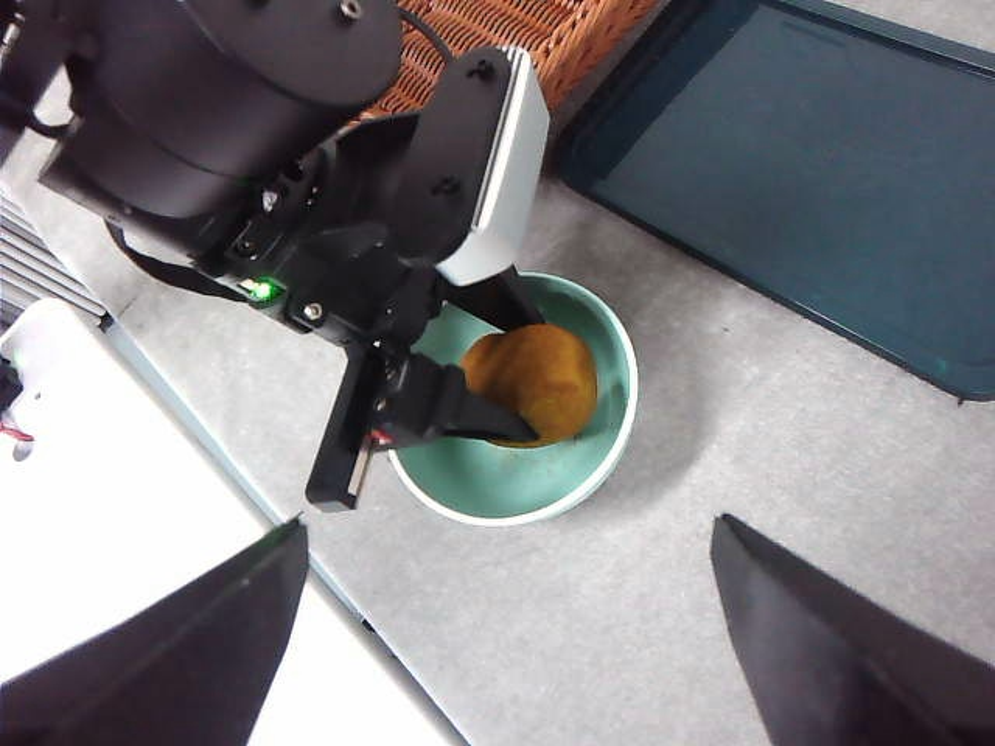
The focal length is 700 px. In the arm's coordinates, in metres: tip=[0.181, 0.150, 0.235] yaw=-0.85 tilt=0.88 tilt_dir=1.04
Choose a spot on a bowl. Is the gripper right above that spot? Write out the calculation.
Bowl: at (610, 442)
Where the gripper would land: (682, 644)
Error right in the image ~ -0.017 m
Error up in the image ~ 0.078 m
Image right, in the arm's axes = (cos(yaw), sin(yaw)) = (cos(-0.85), sin(-0.85)) = (0.660, -0.751)
Image up, in the arm's axes = (-sin(yaw), cos(yaw)) = (0.751, 0.660)
Move = error right * image right + error up * image up = -0.017 * (0.660, -0.751) + 0.078 * (0.751, 0.660) = (0.047, 0.064) m
Target = tip + move = (0.181, 0.150) + (0.047, 0.064) = (0.228, 0.214) m
Length of the move = sqrt(0.047**2 + 0.064**2) = 0.079 m
Lined up (within 0.02 m)? 0.079 >= 0.02, so no
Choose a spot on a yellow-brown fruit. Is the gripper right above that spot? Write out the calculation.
Yellow-brown fruit: at (532, 384)
Where the gripper would land: (682, 644)
Error right in the image ~ -0.041 m
Error up in the image ~ 0.094 m
Image right, in the arm's axes = (cos(yaw), sin(yaw)) = (cos(-0.85), sin(-0.85)) = (0.660, -0.751)
Image up, in the arm's axes = (-sin(yaw), cos(yaw)) = (0.751, 0.660)
Move = error right * image right + error up * image up = -0.041 * (0.660, -0.751) + 0.094 * (0.751, 0.660) = (0.044, 0.093) m
Target = tip + move = (0.181, 0.150) + (0.044, 0.093) = (0.225, 0.243) m
Length of the move = sqrt(0.044**2 + 0.093**2) = 0.103 m
Lined up (within 0.02 m)? 0.103 >= 0.02, so no
